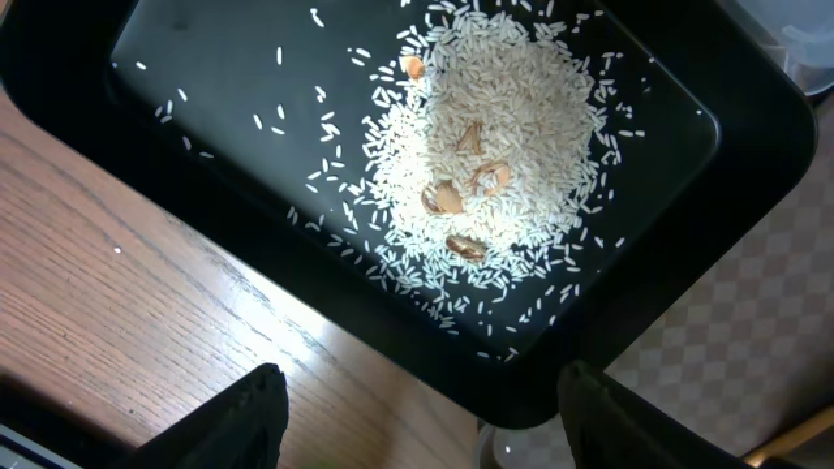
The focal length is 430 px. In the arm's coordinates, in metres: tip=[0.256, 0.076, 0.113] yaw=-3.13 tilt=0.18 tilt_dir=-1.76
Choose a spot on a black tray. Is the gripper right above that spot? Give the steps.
Black tray: at (725, 160)
Going straight down, the gripper lands at: (410, 235)
Gap right in the image ≈ 0.148 m
Gap up in the image ≈ 0.039 m
Image right, in the arm's axes = (cos(yaw), sin(yaw)) = (cos(-3.13), sin(-3.13)) = (-1.000, -0.012)
Image up, in the arm's axes = (-sin(yaw), cos(yaw)) = (0.012, -1.000)
Move = gap right × image right + gap up × image up = 0.148 × (-1.000, -0.012) + 0.039 × (0.012, -1.000) = (-0.148, -0.041) m
New position = tip + move = (0.256, 0.076) + (-0.148, -0.041) = (0.108, 0.035) m
Distance to move = √((-0.148)² + (-0.041)²) = 0.154 m
Lined up (within 0.02 m)? 0.154 ≥ 0.02, so no
